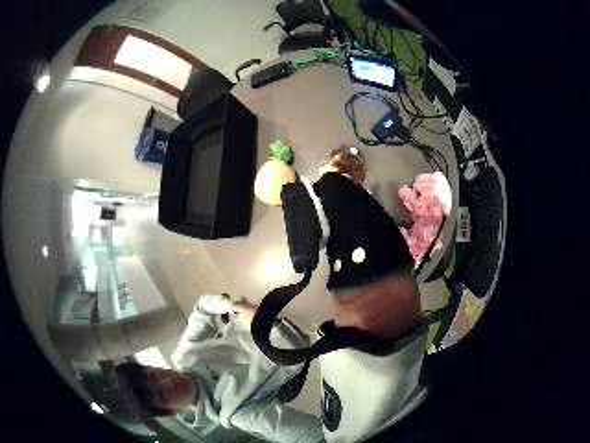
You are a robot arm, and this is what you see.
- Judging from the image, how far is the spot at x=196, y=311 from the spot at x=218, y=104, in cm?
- My estimate is 76.0 cm.
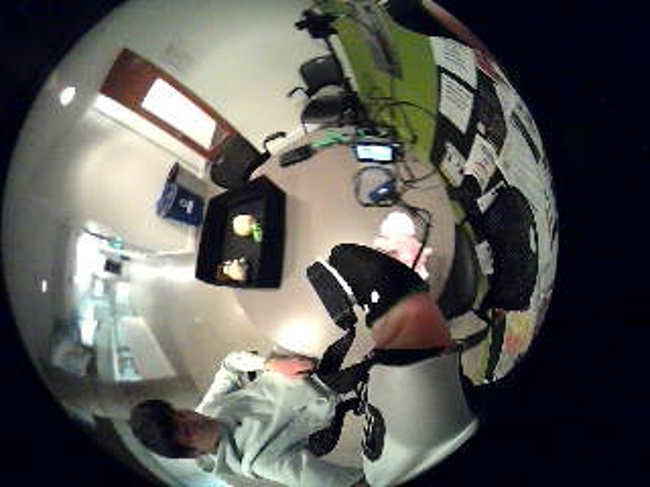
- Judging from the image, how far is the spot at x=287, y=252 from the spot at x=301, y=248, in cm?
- My estimate is 5.2 cm.
